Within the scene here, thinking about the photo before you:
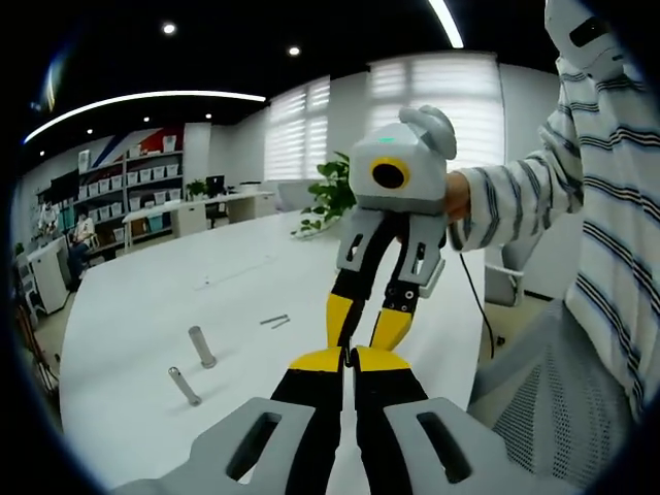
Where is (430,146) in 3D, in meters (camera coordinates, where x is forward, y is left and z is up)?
(0.132, -0.060, 0.073)

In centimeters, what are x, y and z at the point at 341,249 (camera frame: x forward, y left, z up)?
(18.4, 0.3, 0.2)

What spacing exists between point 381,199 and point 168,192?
529.0 cm

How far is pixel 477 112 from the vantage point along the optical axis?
170.3 centimetres

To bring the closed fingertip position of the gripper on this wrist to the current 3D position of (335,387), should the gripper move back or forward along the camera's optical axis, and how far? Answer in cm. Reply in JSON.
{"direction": "back", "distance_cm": 4.4}

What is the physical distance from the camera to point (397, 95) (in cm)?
216.1

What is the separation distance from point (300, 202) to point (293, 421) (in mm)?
1577

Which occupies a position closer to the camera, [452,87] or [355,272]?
[355,272]

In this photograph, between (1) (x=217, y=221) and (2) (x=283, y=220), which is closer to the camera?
(2) (x=283, y=220)

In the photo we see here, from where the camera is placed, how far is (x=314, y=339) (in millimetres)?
330

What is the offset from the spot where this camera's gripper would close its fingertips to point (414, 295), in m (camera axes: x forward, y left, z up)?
(0.030, -0.045, 0.028)

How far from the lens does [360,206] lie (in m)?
0.192

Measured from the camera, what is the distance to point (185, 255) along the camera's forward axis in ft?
2.089

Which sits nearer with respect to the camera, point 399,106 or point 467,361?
point 467,361

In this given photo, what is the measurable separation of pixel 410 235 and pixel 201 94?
4340 millimetres

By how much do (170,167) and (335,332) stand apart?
5373 mm

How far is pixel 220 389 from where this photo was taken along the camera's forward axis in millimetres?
210

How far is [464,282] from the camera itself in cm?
52.7

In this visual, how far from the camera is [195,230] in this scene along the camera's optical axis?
2.323m

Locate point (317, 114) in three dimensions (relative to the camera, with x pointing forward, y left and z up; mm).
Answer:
(2948, 442, 2163)

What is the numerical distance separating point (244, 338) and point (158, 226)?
483.6cm

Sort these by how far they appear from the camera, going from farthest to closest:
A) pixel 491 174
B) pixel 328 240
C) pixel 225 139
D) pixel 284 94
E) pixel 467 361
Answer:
pixel 225 139 > pixel 284 94 > pixel 328 240 > pixel 467 361 > pixel 491 174

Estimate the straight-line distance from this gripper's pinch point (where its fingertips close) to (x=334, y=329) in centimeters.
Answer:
3.9

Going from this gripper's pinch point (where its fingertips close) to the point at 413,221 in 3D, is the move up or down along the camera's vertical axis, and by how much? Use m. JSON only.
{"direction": "up", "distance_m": 0.083}

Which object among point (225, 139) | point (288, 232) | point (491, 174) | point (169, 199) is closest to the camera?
point (491, 174)

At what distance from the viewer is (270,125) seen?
364.4cm

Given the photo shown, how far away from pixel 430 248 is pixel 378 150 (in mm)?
81
